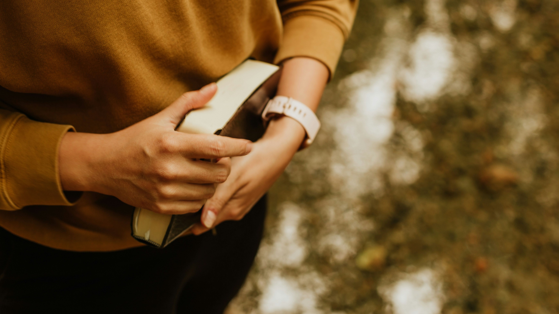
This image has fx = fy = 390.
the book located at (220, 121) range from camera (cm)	32.9
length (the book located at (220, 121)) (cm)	19.5
